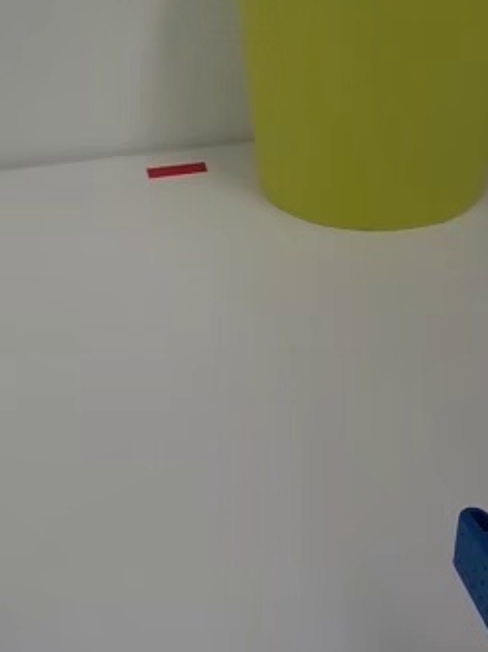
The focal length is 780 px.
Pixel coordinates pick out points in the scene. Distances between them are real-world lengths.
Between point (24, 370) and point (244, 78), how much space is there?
0.320 metres

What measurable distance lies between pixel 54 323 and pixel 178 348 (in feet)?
0.255

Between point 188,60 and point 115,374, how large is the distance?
0.300 metres

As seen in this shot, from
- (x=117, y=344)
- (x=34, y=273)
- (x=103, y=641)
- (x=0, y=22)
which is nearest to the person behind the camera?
(x=103, y=641)

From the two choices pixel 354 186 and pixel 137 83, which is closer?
pixel 354 186

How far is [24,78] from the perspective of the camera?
57.5 cm

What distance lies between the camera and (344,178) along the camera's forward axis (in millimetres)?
490

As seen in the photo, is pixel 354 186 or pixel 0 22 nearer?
pixel 354 186

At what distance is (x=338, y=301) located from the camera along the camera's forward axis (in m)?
0.446

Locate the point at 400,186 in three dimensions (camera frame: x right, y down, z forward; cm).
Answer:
(9.5, -8.6, 48.8)

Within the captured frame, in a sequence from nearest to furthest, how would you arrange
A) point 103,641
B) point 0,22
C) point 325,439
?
point 103,641 → point 325,439 → point 0,22

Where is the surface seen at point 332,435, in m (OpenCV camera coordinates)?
(0.039, 0.049, 0.354)

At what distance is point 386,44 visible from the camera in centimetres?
43.2

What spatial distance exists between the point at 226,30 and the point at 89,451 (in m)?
0.368

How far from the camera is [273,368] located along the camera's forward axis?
0.397m

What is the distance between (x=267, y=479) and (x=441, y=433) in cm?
8.2

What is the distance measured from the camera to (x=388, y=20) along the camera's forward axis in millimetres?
422

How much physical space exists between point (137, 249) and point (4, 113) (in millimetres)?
187

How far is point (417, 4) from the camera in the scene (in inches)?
16.39

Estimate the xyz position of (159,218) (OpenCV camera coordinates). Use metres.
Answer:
(-0.059, -0.075, 0.535)

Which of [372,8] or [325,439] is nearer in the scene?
[325,439]

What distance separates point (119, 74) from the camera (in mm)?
586

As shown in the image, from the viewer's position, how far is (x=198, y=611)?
275 millimetres
